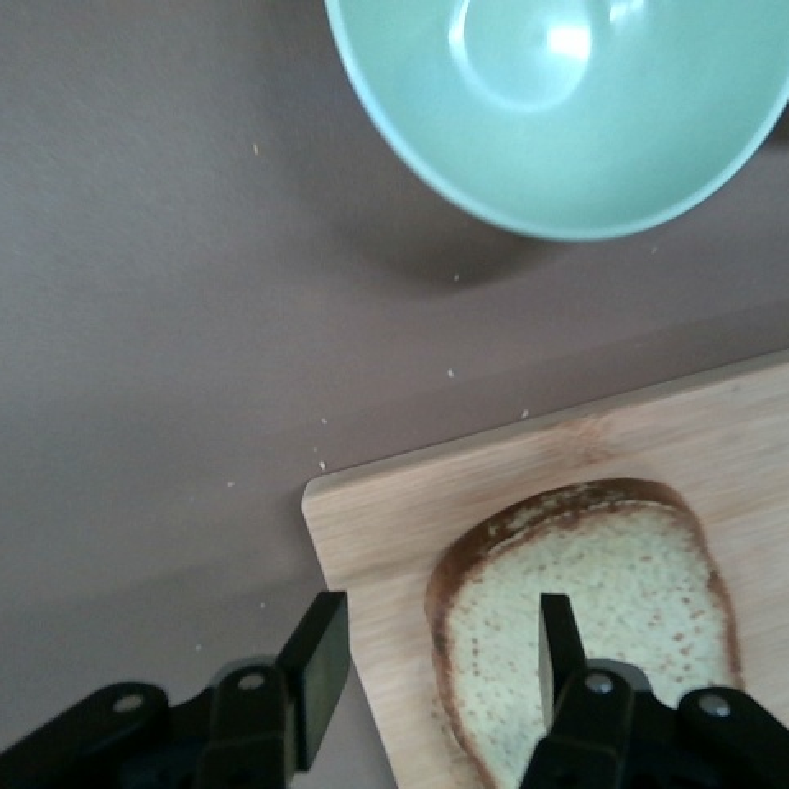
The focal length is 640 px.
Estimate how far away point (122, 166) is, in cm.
18.8
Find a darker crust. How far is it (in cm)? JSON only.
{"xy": [559, 508], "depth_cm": 21.4}
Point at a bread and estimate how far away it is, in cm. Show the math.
Position in the image: (610, 543)
Edges: (438, 681), (709, 557)
Size in pixels = sqrt((709 - 438)^2 + (681 - 557)^2) = 298 px
Real size ≈ 10.6 cm
Distance = focal length * real size / size in pixels = 640 * 10.6 / 298 = 22.8 cm
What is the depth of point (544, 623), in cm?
14.1
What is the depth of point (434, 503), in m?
0.219
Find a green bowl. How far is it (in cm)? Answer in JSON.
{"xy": [562, 119], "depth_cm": 19.2}
